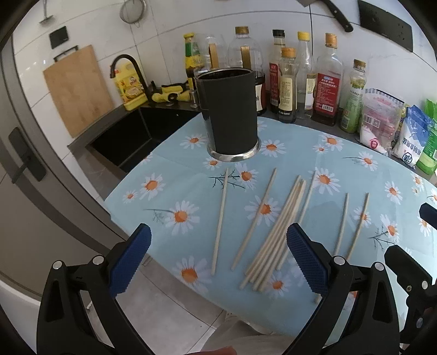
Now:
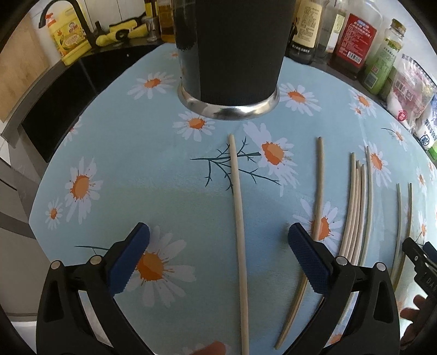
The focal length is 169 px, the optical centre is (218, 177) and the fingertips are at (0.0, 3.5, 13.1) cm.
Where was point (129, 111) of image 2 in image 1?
[181, 154]
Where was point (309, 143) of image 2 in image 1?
[269, 171]
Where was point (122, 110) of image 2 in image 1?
[177, 153]
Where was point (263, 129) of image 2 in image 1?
[244, 165]
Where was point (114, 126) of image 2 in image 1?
[172, 160]
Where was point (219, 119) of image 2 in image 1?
[224, 161]
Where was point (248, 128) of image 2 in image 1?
[237, 165]
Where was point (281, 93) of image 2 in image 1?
[261, 146]
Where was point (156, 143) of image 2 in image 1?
[194, 170]
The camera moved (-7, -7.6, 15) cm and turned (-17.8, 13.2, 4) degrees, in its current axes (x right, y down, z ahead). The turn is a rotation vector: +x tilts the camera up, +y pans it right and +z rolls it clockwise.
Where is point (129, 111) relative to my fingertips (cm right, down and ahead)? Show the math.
In image 1: (181, 154)
Lens distortion: too large to triangulate
Depth by eye ≈ 16.2 cm
Right of the camera ≈ -10.1 cm
Down from the camera ≈ -7.5 cm
From the fingertips = (right, down, depth) − fingertips = (-10.1, -7.5, 16.2) − (0.0, 3.5, 13.1) = (-10.1, -11.0, 3.1) cm
Between the fingers? no
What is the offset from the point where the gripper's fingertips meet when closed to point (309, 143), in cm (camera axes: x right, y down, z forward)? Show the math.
In image 1: (269, 171)
Lens distortion: too large to triangulate
Depth by eye ≈ 14.4 cm
Right of the camera ≈ 8.9 cm
Down from the camera ≈ -3.3 cm
From the fingertips = (right, down, depth) − fingertips = (8.9, -3.3, 14.4) − (0.0, 3.5, 13.1) = (8.9, -6.8, 1.3) cm
Between the fingers? no
